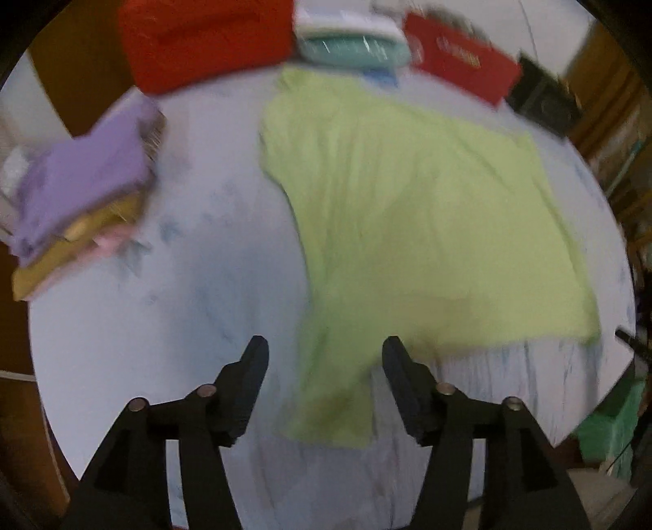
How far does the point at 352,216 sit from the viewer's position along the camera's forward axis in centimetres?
23.3

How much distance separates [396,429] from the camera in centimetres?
17.2

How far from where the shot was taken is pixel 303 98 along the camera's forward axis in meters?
0.293

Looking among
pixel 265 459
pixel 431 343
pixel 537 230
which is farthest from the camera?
pixel 537 230

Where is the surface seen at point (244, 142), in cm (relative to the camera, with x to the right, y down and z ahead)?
(-9.4, -15.9, 25.5)

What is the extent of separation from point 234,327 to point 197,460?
0.149m

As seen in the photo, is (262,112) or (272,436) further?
(262,112)

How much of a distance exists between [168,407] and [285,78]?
445 mm

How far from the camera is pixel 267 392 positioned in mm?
175

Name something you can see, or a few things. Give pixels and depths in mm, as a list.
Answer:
- green shirt (407,212): 236 mm
- round table (195,261): 204 mm

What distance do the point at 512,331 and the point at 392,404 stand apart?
0.155m

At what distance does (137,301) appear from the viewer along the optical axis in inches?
7.34

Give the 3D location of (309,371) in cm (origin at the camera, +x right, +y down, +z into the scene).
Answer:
(-1.2, 7.3, 18.3)

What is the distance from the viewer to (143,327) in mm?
180

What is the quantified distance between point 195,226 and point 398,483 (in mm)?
300

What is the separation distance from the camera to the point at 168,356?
0.175 meters

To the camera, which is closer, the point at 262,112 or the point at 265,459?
the point at 265,459

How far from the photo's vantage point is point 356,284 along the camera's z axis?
21.1 cm
